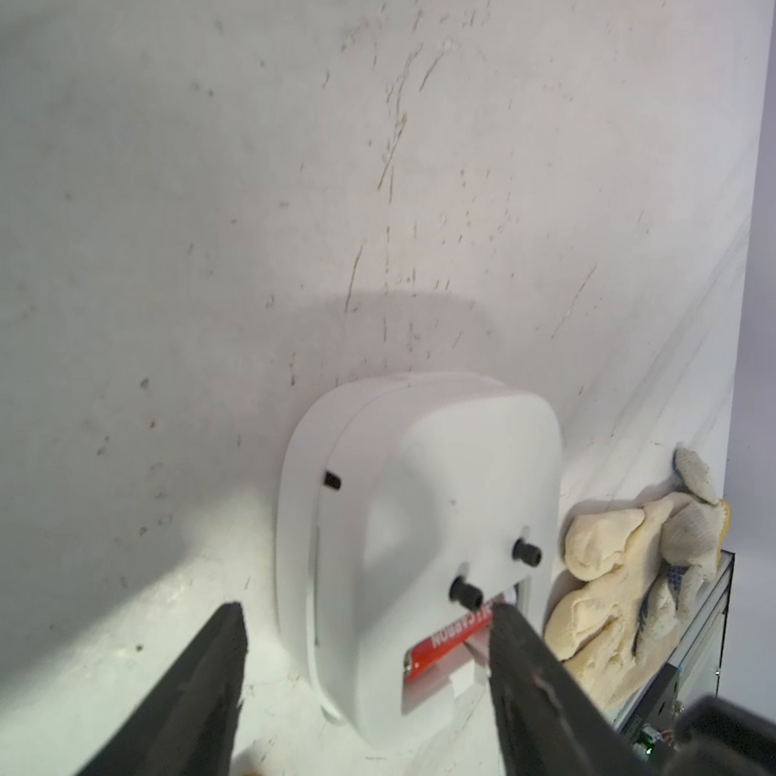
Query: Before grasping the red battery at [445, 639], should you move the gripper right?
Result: Yes.
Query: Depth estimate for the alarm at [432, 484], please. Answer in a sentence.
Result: In this image, the depth of the alarm at [432, 484] is roughly 4.2 inches.
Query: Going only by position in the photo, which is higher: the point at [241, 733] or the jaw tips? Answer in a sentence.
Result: In the photo, the jaw tips appear higher than the point at [241, 733].
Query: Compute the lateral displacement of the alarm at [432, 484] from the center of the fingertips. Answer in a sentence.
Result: Relative to the jaws, the side-to-side position of the alarm at [432, 484] is 0.6 inches right.
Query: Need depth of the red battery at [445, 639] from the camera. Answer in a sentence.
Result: The red battery at [445, 639] lies at roughly 4.8 inches from the camera.
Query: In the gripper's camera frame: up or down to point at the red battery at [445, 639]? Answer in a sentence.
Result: Pointing the TCP at the red battery at [445, 639] means moving it in the image down.
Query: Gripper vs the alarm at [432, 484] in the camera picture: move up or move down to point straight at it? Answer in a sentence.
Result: Going by the hand-eye camera, the hand must shift toward the alarm at [432, 484] up.
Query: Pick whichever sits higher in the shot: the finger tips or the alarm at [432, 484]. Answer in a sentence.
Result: In the shot, the alarm at [432, 484] appears higher than the finger tips.
